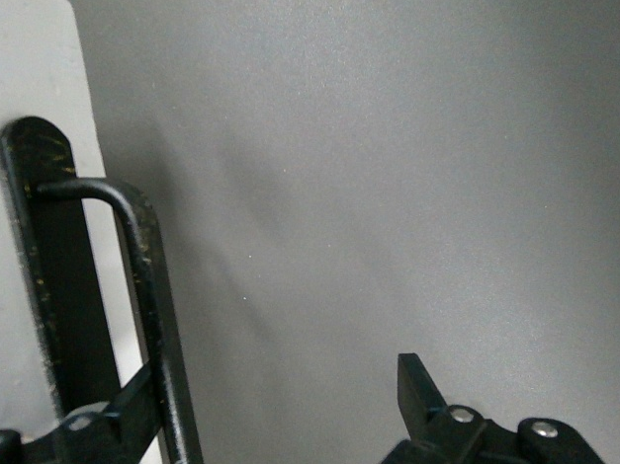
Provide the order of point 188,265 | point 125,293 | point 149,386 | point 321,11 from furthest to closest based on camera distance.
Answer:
point 188,265, point 321,11, point 125,293, point 149,386

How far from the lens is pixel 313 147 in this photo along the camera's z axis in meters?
0.266

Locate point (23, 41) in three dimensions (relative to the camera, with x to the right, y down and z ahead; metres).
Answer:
(-0.102, -0.068, 0.136)

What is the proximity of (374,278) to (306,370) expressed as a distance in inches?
3.47

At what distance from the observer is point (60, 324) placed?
0.131m

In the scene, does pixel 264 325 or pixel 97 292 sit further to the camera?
pixel 264 325

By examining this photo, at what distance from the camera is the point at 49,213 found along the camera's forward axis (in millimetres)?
133

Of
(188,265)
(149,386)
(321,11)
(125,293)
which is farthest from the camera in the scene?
(188,265)

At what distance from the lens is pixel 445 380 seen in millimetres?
286

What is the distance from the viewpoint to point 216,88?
0.864ft

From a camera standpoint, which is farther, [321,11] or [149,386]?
[321,11]

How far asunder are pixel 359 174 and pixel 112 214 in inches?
6.39

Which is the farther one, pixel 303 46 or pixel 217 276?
pixel 217 276

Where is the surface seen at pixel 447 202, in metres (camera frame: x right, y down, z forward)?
(0.096, -0.020, 0.267)

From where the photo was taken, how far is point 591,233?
0.869 ft

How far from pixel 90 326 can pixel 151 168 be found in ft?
0.515

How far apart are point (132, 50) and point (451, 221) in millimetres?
250

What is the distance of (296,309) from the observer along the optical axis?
28.4cm

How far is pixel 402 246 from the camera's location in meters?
0.273

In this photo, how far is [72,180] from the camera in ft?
0.417

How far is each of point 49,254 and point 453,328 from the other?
253mm

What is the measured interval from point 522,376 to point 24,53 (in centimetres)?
34.4

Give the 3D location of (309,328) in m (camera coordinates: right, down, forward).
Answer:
(-0.001, 0.072, 0.285)
